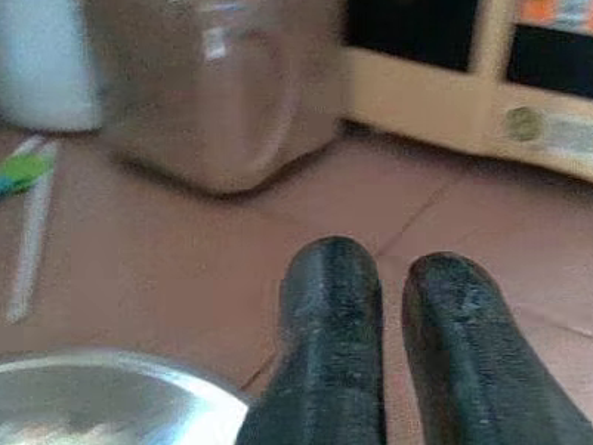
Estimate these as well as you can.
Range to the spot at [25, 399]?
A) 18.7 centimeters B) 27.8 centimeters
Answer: A
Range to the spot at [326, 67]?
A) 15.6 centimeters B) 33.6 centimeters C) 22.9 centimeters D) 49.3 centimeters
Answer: B
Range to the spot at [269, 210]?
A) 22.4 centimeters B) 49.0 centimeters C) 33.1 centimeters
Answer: C
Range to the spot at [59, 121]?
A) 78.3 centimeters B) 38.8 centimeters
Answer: B
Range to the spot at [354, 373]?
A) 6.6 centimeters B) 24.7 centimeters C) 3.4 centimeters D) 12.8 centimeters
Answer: A
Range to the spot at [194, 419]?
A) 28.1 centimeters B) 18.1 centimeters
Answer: B
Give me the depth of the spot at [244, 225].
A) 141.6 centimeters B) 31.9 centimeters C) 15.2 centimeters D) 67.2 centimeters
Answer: B
